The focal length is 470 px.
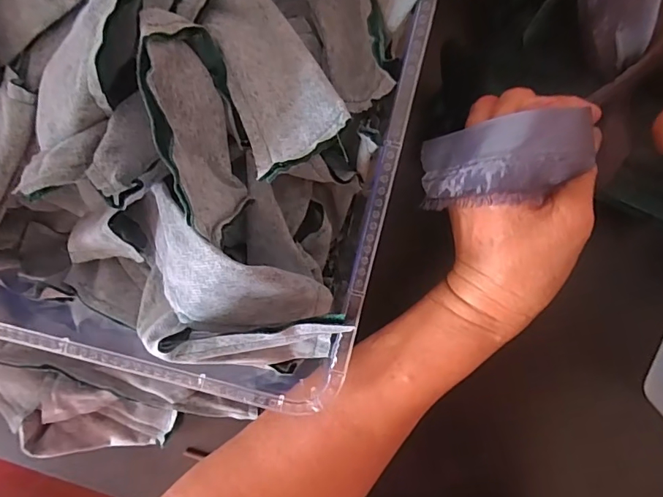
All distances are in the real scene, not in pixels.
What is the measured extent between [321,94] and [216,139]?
62 mm

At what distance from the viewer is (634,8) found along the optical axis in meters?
0.263

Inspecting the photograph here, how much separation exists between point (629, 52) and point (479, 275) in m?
0.163

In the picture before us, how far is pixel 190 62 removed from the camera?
9.14 inches

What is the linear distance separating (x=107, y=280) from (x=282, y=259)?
11.4cm

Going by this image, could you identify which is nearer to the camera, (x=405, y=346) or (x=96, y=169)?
(x=96, y=169)

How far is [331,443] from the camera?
0.842 feet

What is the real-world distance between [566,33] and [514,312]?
163 mm

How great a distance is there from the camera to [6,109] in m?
0.242

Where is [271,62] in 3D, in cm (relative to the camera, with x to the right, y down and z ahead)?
(-3.1, -9.6, 24.7)

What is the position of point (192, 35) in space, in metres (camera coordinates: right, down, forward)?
(-0.066, -0.101, 0.227)

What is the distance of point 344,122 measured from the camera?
0.224 meters

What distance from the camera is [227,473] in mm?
262

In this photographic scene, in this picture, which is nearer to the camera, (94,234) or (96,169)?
(96,169)

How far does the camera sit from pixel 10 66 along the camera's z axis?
25.3cm

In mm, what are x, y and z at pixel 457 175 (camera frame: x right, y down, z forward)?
(65, -38, 241)

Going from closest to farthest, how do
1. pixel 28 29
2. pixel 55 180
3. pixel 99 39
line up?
pixel 99 39
pixel 55 180
pixel 28 29

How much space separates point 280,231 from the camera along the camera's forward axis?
27.3cm

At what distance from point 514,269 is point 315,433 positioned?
13.9cm

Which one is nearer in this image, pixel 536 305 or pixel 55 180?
pixel 55 180

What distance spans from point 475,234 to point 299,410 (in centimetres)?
13.3

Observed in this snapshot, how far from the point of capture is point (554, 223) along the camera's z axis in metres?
0.227

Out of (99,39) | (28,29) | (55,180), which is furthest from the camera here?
(28,29)
